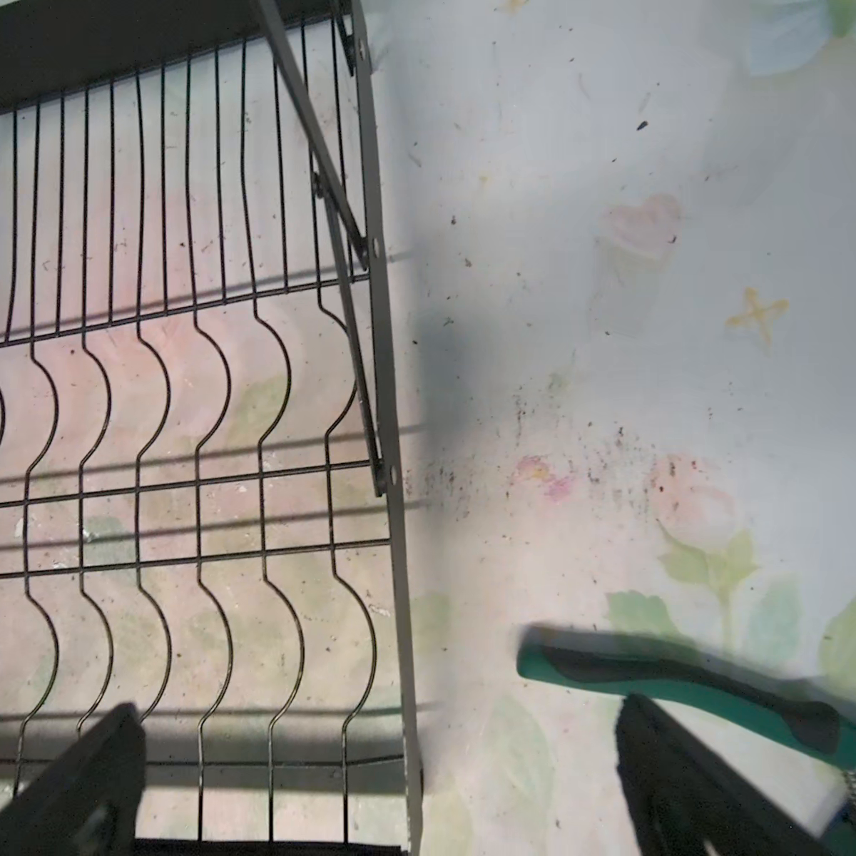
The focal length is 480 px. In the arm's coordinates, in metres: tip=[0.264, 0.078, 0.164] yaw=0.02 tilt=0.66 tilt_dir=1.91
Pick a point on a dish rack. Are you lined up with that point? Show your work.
Dish rack: at (103, 429)
Going straight down, the gripper lands at: (443, 605)
Offset right in the picture ≈ -0.194 m
Offset up in the picture ≈ 0.090 m
Picture right, in the arm's axes = (cos(yaw), sin(yaw)) = (cos(0.02), sin(0.02)) = (1.000, 0.020)
Picture up, in the arm's axes = (-sin(yaw), cos(yaw)) = (-0.020, 1.000)
Move = offset right · picture right + offset up · picture up = -0.194 · (1.000, 0.020) + 0.090 · (-0.020, 1.000) = (-0.196, 0.086) m
Goal = tip + move = (0.264, 0.078) + (-0.196, 0.086) = (0.068, 0.164) m
Distance to move = √((-0.196)² + 0.086²) = 0.214 m
Lined up (within 0.02 m)? 0.214 ≥ 0.02, so no
